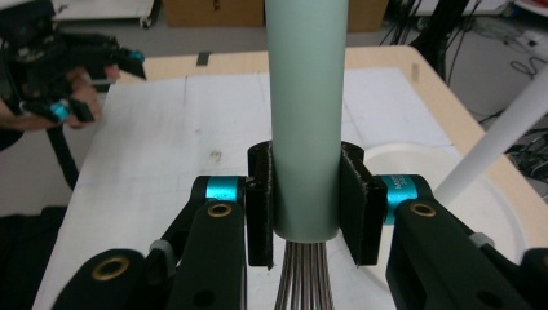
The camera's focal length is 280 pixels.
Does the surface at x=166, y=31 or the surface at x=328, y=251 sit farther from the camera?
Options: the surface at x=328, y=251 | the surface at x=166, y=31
the surface at x=166, y=31
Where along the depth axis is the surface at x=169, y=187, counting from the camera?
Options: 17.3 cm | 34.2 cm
34.2 cm
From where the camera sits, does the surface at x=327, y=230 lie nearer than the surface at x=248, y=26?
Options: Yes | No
Yes
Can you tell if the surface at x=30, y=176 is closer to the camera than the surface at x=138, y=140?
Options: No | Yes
No
